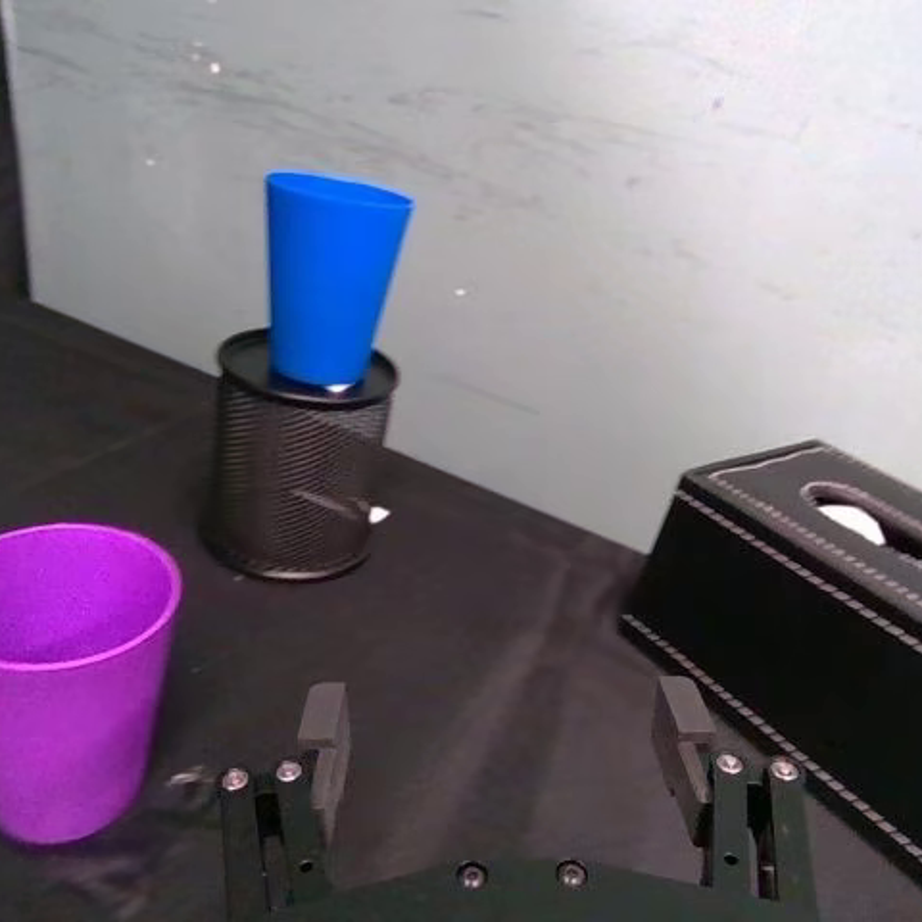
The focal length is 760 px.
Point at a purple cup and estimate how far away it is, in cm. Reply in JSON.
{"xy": [50, 675], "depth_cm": 18.1}
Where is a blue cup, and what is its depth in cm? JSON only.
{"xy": [329, 273], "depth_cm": 30.6}
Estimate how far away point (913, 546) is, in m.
0.35
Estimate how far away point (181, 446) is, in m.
0.45
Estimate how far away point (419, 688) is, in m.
0.32
